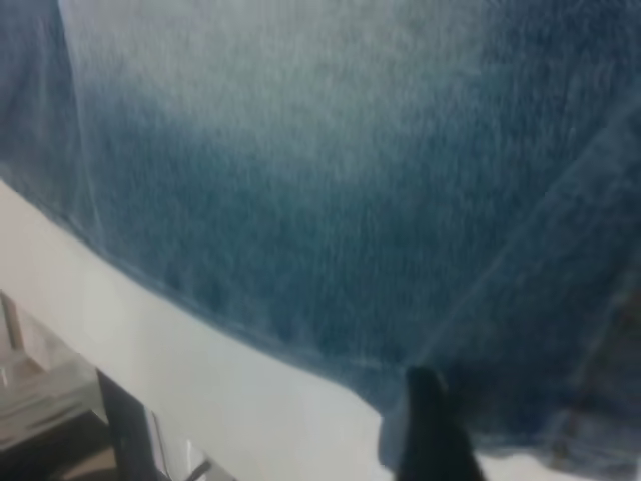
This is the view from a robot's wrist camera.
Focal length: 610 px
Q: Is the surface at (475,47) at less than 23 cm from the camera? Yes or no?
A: Yes.
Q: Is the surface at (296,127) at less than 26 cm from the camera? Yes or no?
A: Yes.
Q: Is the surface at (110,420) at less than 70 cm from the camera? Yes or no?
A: No.
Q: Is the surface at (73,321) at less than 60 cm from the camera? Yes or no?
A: Yes.
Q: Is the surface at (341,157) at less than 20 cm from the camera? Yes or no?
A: Yes.
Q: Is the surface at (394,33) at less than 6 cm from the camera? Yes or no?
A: No.
